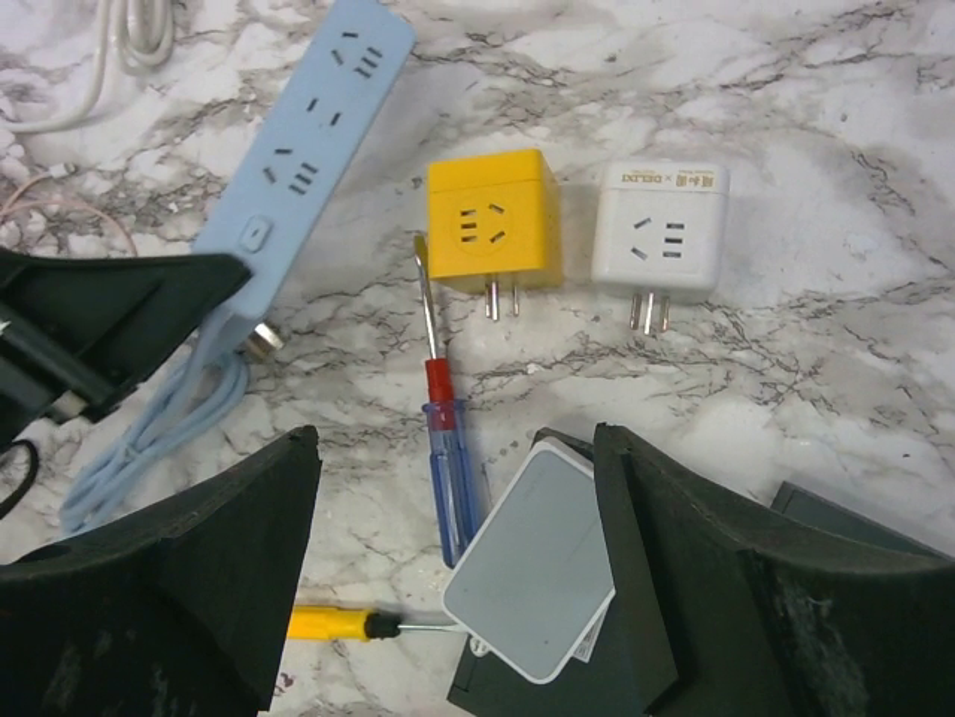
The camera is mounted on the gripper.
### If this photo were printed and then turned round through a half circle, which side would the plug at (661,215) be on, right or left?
left

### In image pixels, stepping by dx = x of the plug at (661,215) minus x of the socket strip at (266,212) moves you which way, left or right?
right

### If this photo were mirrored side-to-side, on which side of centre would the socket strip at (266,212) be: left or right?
right

